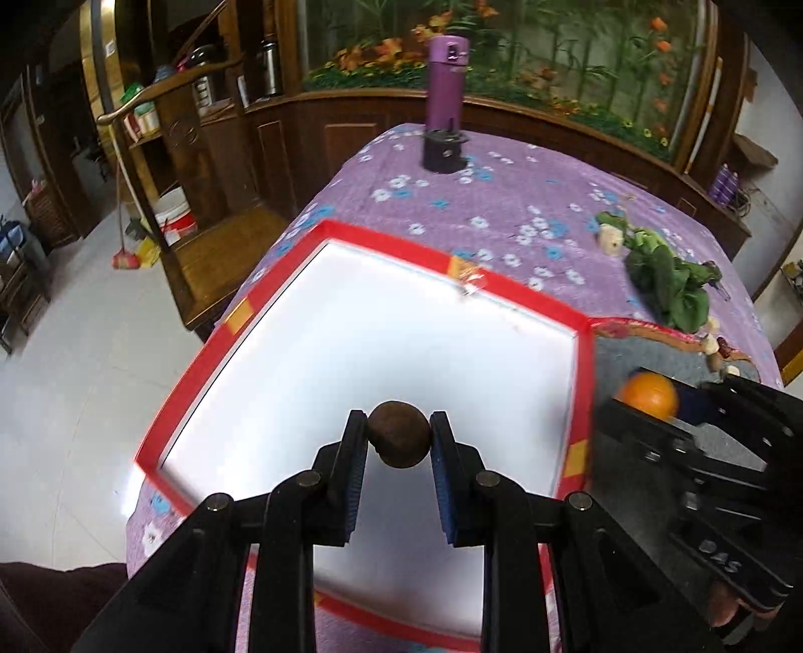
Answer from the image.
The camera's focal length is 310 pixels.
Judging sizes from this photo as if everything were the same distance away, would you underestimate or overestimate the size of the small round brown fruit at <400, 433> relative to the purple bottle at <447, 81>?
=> overestimate
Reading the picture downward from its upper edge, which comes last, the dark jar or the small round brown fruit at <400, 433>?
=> the small round brown fruit
